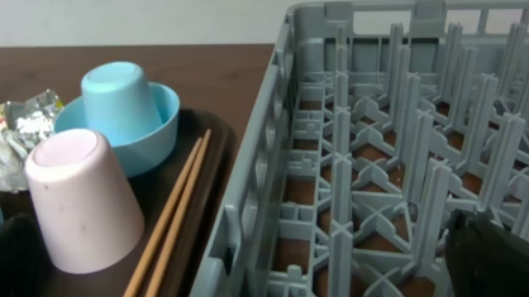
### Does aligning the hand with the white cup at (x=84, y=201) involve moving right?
no

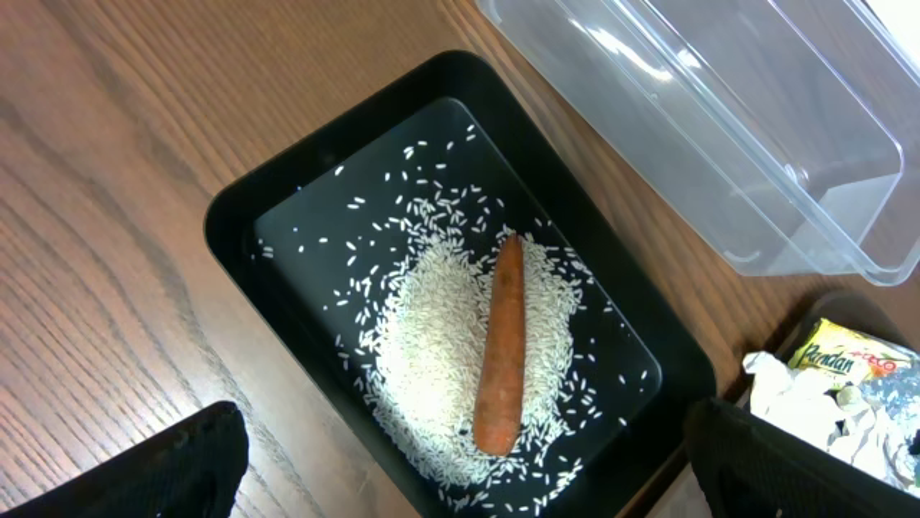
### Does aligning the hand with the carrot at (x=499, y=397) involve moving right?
yes

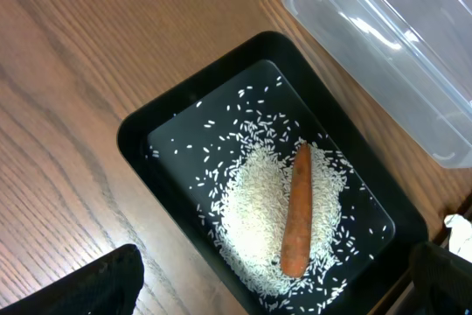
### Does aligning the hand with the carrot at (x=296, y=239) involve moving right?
yes

